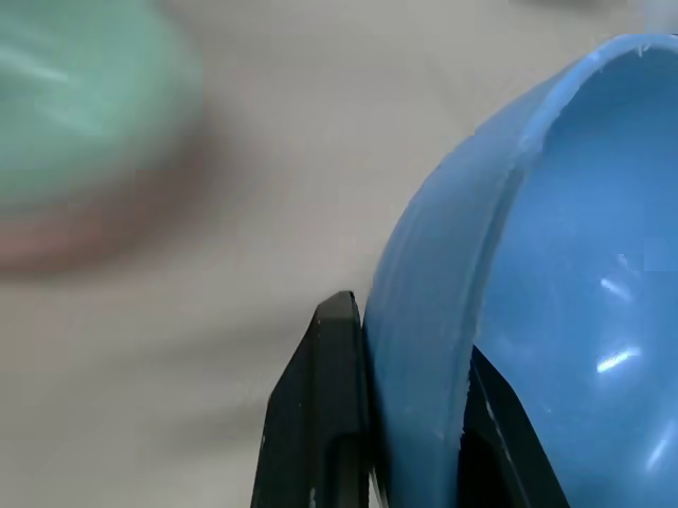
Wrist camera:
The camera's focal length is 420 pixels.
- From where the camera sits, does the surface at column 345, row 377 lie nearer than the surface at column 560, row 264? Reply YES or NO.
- YES.
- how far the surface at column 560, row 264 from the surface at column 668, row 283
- 43 mm.
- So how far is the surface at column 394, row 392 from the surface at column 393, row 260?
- 23 mm.
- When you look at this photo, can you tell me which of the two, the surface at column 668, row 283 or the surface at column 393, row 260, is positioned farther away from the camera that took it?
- The surface at column 668, row 283.
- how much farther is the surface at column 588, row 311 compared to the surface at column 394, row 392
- 85 mm.
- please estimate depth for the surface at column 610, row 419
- 150 mm.
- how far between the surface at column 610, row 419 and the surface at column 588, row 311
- 41 mm.
